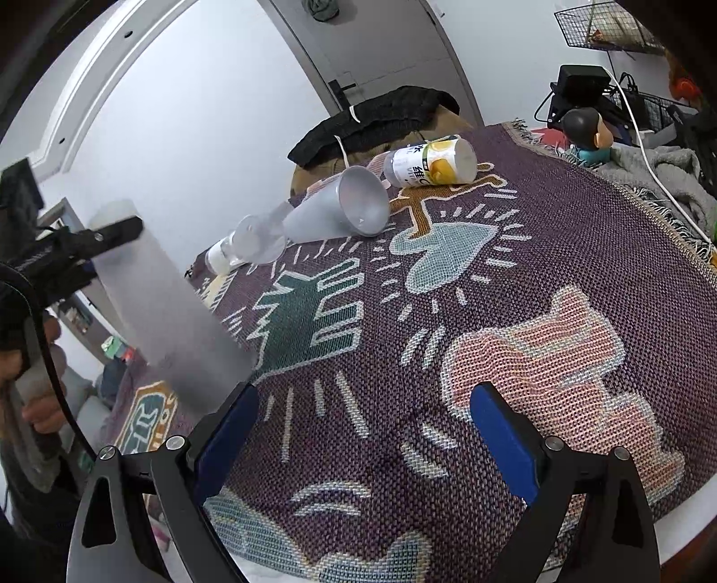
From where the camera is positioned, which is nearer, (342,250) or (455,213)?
(455,213)

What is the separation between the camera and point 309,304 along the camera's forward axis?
0.915 feet

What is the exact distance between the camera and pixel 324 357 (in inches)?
8.42

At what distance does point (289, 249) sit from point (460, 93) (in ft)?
5.439

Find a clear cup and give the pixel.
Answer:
[260,242]

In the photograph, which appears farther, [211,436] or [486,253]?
[486,253]

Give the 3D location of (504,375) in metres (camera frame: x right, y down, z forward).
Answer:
(0.078, 0.037, 0.134)

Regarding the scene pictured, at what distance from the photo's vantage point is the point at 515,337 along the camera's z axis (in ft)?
0.478

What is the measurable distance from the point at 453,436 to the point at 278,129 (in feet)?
6.105

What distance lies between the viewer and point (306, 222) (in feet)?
1.167

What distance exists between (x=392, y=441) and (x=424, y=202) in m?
0.292

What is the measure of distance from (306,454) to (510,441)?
130 millimetres

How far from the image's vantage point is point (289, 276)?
0.350 meters

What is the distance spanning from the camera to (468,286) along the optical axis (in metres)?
0.198

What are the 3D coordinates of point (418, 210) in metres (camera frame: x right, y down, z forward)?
(0.069, -0.123, 0.326)

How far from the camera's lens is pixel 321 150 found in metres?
0.686

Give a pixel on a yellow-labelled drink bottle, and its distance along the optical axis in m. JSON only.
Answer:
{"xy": [429, 164], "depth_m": 0.315}

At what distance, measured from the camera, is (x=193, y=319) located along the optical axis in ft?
0.579
